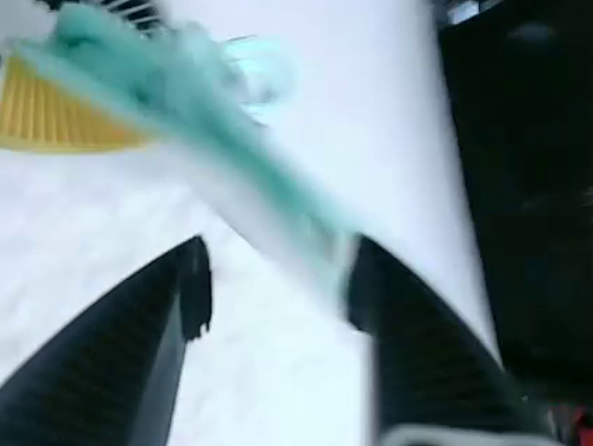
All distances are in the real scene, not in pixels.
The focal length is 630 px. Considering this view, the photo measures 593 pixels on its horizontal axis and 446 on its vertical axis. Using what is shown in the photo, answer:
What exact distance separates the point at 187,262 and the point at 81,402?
0.046 meters

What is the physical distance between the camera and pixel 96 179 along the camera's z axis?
0.347 meters

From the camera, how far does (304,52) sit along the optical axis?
1.531 feet

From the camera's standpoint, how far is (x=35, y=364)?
101 mm

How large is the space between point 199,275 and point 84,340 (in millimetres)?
33

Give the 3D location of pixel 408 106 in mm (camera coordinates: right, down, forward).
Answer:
(95, -99, 533)

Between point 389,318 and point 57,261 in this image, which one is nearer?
point 389,318

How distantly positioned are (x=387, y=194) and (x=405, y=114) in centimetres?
7.8

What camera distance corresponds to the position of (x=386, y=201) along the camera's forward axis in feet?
1.620

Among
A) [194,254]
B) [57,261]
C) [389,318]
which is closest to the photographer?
[389,318]

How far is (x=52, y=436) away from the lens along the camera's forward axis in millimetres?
86

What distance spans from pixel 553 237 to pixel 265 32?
0.339 metres

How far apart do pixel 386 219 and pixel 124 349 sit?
1.305 feet

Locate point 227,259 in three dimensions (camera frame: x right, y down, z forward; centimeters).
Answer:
(-4.3, 2.3, 39.1)

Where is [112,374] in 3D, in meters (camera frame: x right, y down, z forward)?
(-0.029, 0.024, 0.099)

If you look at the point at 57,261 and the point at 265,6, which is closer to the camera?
the point at 57,261

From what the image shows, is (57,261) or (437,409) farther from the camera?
(57,261)

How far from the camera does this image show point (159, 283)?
0.410ft

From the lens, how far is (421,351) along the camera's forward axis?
10.7cm

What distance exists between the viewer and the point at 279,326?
0.408 metres

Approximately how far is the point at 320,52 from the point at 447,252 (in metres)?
0.195

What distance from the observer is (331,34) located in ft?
1.605

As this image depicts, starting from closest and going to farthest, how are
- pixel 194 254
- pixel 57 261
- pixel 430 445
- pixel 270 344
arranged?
pixel 430 445, pixel 194 254, pixel 57 261, pixel 270 344
